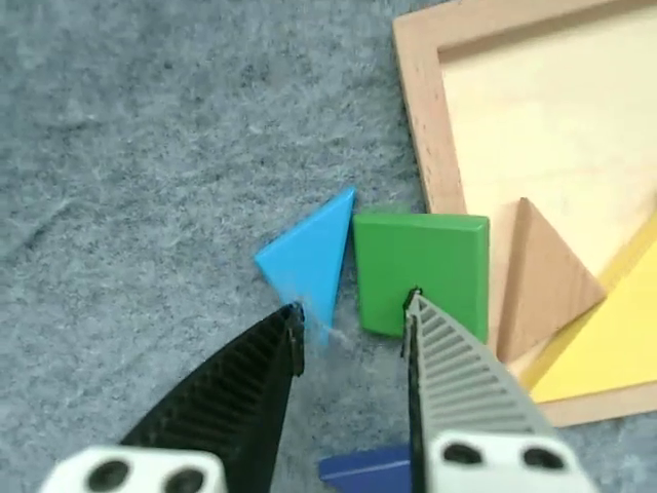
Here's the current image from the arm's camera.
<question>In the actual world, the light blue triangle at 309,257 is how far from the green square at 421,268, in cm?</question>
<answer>3.1 cm</answer>
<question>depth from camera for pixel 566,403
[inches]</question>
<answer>5.4 in</answer>
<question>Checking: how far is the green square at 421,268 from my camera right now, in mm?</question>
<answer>122 mm</answer>
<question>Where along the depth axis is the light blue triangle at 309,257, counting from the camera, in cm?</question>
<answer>12.9 cm</answer>
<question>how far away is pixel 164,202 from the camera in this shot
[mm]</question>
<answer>136 mm</answer>
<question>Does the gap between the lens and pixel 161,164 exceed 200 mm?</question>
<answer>no</answer>
